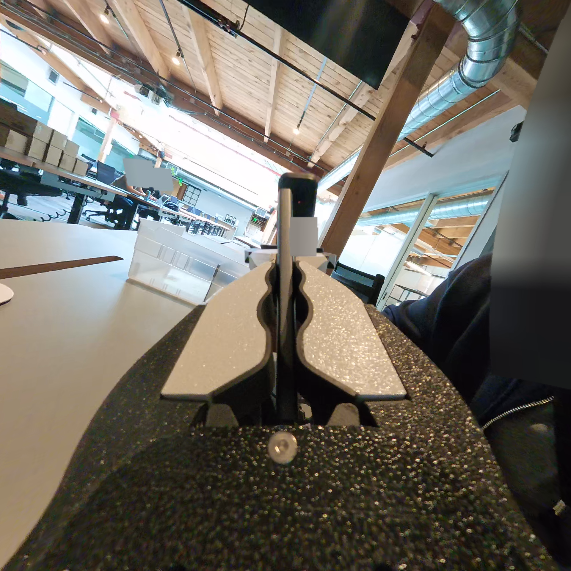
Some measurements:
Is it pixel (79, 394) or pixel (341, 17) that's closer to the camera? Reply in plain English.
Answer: pixel (79, 394)
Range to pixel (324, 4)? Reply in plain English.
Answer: 1.73 metres from the camera.
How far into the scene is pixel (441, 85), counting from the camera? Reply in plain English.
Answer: The camera is 1.97 metres from pixel (441, 85).
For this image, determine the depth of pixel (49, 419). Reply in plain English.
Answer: It's roughly 0.14 metres from the lens.
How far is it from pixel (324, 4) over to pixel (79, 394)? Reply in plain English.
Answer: Straight line: 2.66 metres.
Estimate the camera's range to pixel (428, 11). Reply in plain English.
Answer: I'd say 1.70 metres.
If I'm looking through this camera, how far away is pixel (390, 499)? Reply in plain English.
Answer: 0.04 metres, roughly.
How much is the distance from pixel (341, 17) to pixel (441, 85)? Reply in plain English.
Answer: Estimated: 0.95 metres.
